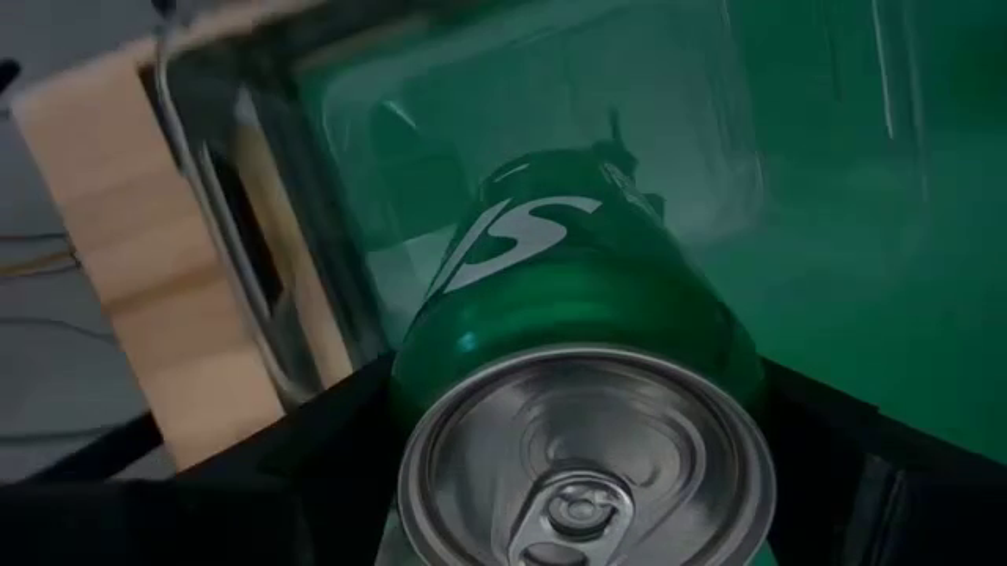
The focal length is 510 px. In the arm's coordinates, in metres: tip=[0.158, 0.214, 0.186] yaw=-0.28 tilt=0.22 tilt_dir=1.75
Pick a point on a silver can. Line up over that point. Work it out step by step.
Silver can: at (586, 463)
Spot straight below the gripper: (554, 376)
Offset right in the picture ~ 0.006 m
Offset up in the picture ~ -0.007 m
Picture right, in the arm's axes = (cos(yaw), sin(yaw)) = (cos(-0.28), sin(-0.28)) = (0.961, -0.276)
Picture up, in the arm's axes = (-sin(yaw), cos(yaw)) = (0.276, 0.961)
Move = offset right * picture right + offset up * picture up = 0.006 * (0.961, -0.276) + (-0.007) * (0.276, 0.961) = (0.004, -0.008) m
Goal = tip + move = (0.158, 0.214) + (0.004, -0.008) = (0.162, 0.206) m
Length of the move = sqrt(0.004**2 + (-0.008)**2) = 0.009 m
Lined up already (within 0.02 m)? 0.009 < 0.02, so yes
